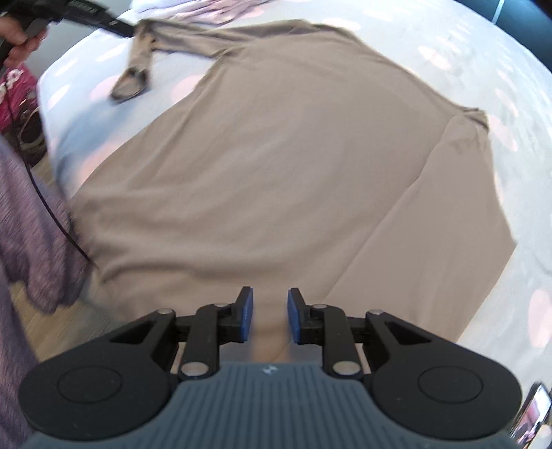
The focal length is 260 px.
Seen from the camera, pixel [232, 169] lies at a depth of 23.5 cm.
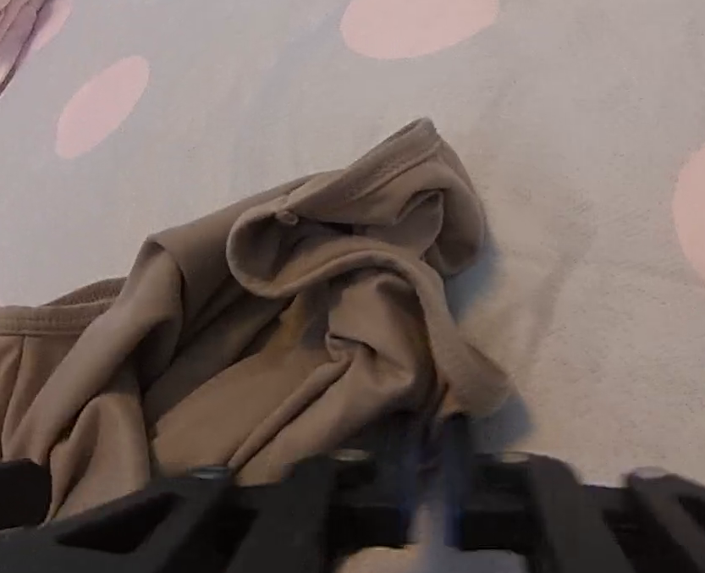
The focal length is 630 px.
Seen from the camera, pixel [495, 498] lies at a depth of 9.1 cm.
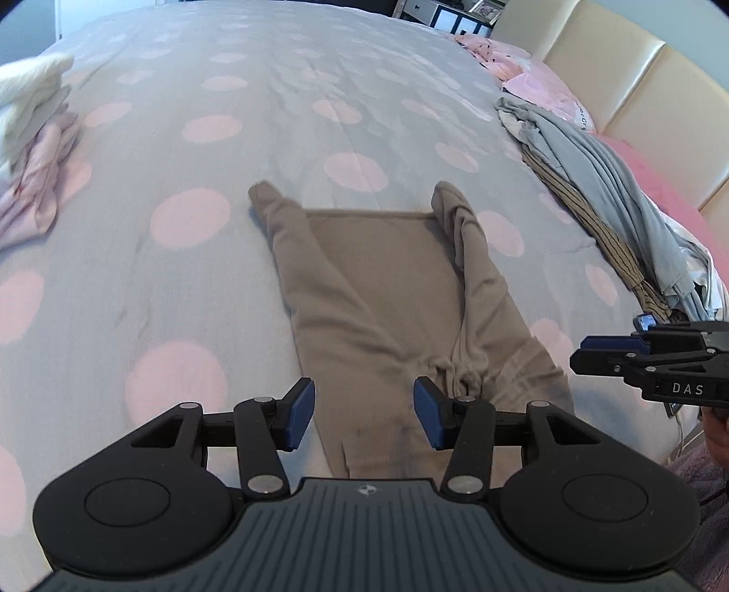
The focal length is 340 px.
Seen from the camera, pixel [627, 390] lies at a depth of 30.6 cm.
